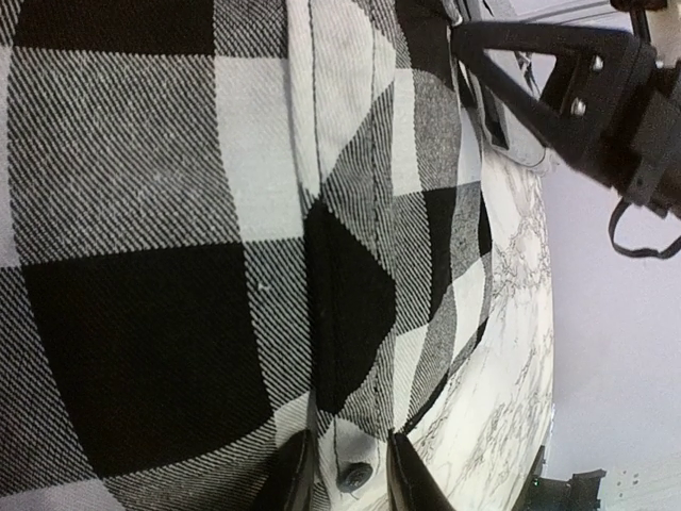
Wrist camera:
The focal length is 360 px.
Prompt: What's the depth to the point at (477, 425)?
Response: That's 25.3 cm.

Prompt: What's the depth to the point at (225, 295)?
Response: That's 6.3 cm.

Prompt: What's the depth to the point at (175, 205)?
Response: That's 5.8 cm.

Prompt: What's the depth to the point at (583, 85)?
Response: That's 11.3 cm.

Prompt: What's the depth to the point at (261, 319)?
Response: That's 6.8 cm.

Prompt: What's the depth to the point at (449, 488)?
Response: That's 21.6 cm.

